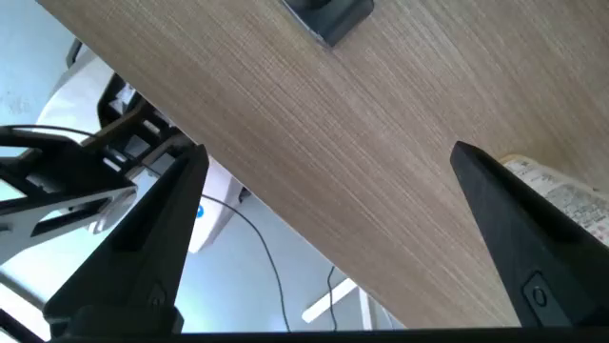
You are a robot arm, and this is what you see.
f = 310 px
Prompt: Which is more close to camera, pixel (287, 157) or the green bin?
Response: I can't tell, because I don't see any green bin.

Prompt: Is there a printed packet in view? True or false?
Response: true

Prompt: How far does pixel (257, 100) lie from the point of view of this shot?
Response: 257 millimetres

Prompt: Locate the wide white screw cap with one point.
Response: This image doesn't seem to have a wide white screw cap in it.

